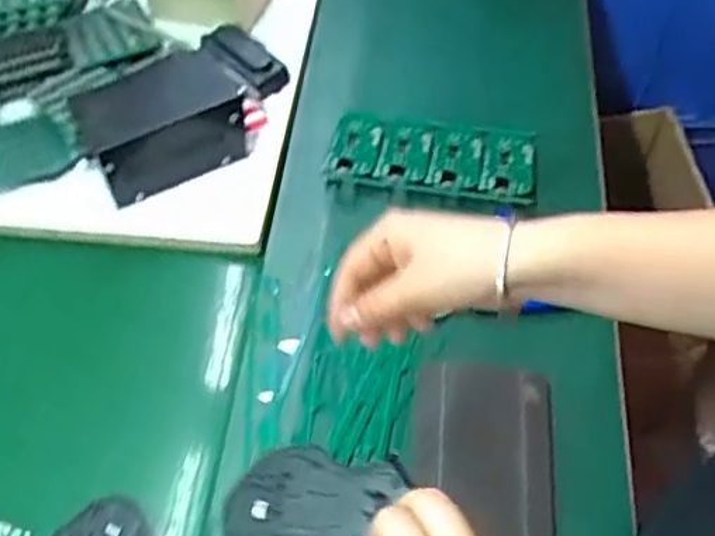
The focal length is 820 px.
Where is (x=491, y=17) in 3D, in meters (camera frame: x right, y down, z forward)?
(0.174, -0.325, 1.070)

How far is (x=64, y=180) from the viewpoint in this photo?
2.447ft

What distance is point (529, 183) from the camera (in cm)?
73.4

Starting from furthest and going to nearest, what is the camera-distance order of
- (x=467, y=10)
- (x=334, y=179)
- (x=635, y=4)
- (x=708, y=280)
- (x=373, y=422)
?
(x=635, y=4) → (x=467, y=10) → (x=334, y=179) → (x=373, y=422) → (x=708, y=280)

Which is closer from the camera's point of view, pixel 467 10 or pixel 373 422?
pixel 373 422

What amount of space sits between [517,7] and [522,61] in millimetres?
79

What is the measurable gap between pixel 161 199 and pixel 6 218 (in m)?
0.141

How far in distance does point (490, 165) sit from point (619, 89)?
607mm

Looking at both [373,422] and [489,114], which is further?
[489,114]

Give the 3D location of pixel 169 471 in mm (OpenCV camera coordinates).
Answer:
(-189, 206, 814)

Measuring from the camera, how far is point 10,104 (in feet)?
2.520

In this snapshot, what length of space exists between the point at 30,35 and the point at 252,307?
335 millimetres

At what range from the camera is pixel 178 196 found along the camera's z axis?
0.759 metres

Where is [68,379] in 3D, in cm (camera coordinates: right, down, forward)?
(-28.0, 10.8, 78.0)

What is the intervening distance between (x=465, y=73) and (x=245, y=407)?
25.77 inches

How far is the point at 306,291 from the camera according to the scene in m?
0.674

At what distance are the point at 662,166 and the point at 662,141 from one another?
0.039 metres

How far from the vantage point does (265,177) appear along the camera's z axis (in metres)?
0.740

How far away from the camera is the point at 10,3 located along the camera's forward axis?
2.380 feet

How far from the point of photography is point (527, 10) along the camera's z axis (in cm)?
106.9

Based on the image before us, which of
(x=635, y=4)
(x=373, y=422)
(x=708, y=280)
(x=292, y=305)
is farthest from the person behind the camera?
(x=635, y=4)

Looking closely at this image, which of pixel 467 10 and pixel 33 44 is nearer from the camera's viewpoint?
pixel 33 44

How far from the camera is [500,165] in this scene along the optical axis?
74.8 centimetres
